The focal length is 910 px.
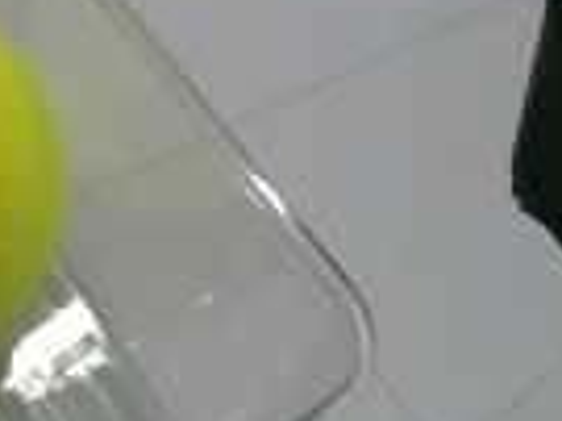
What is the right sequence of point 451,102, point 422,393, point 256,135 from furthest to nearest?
point 451,102 > point 256,135 > point 422,393

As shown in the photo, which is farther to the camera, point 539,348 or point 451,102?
point 451,102

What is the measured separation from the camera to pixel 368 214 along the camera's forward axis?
239 mm

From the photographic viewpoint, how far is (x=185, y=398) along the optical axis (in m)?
0.195

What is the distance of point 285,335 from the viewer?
0.695ft

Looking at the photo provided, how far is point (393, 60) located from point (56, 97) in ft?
0.342

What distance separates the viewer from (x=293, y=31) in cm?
26.5

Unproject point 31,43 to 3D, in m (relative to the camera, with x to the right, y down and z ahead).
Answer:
(-0.065, -0.043, 0.227)

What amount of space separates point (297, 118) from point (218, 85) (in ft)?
0.075

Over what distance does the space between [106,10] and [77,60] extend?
0.84 inches

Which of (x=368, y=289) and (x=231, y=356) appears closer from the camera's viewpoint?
(x=231, y=356)

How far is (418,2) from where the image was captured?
29.2 centimetres

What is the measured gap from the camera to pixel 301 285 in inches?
8.68

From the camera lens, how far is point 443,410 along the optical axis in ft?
0.715

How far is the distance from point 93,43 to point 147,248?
62 mm

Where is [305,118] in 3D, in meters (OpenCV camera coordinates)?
(0.006, -0.025, 0.249)

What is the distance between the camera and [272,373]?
0.675 feet

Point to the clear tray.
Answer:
(297, 298)
